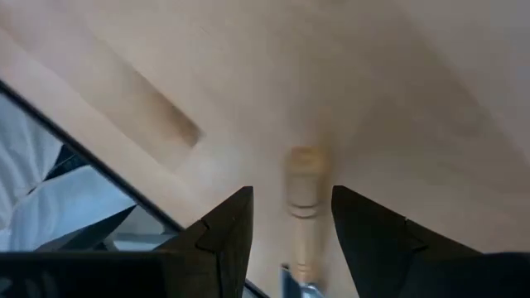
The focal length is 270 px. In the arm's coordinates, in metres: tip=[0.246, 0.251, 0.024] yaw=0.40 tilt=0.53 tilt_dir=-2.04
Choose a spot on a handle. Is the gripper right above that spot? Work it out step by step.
Handle: at (304, 199)
Spot straight below the gripper: (308, 164)
Gap right in the image: about 0.001 m
Gap up in the image: about -0.022 m
Image right, in the arm's axes = (cos(yaw), sin(yaw)) = (cos(0.40), sin(0.40)) = (0.921, 0.389)
Image up, in the arm's axes = (-sin(yaw), cos(yaw)) = (-0.389, 0.921)
Move = gap right * image right + gap up * image up = 0.001 * (0.921, 0.389) + (-0.022) * (-0.389, 0.921) = (0.009, -0.020) m
Target = tip + move = (0.246, 0.251) + (0.009, -0.020) = (0.255, 0.231) m
Distance to move = sqrt(0.009^2 + (-0.020)^2) = 0.022 m
Lined up (within 0.02 m)? 0.022 >= 0.02, so no
